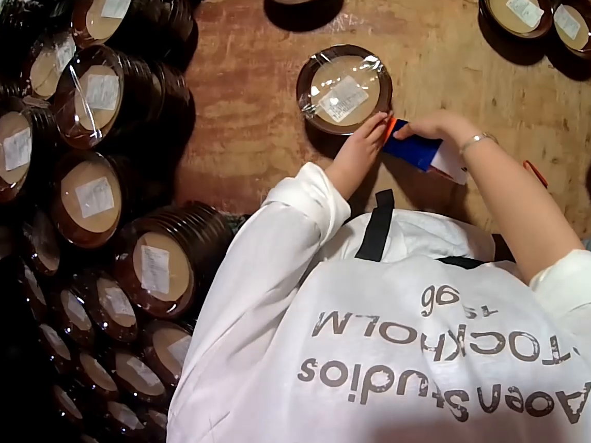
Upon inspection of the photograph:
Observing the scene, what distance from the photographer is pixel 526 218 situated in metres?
0.226

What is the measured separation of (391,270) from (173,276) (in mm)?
317

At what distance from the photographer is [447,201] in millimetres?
532

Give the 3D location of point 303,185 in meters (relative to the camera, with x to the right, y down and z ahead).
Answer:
(0.009, -0.042, 0.373)

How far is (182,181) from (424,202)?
47.2 centimetres

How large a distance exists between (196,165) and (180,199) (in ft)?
0.278

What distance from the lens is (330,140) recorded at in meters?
0.541

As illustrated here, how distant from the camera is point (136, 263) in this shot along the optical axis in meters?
0.446

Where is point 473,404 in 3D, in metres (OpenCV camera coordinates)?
(0.100, 0.114, 0.147)

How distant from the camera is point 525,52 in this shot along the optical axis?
1.375 feet

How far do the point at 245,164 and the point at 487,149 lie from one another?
419 millimetres

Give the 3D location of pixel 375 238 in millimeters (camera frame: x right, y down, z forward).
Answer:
(107, 22, 417)

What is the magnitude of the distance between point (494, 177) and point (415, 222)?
20.0 cm

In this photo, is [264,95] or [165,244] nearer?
[165,244]

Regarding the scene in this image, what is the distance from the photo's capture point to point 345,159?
42.7 centimetres

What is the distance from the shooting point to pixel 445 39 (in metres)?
0.463

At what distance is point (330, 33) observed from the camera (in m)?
0.500

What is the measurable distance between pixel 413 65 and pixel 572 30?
14.37 inches

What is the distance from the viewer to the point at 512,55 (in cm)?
43.5
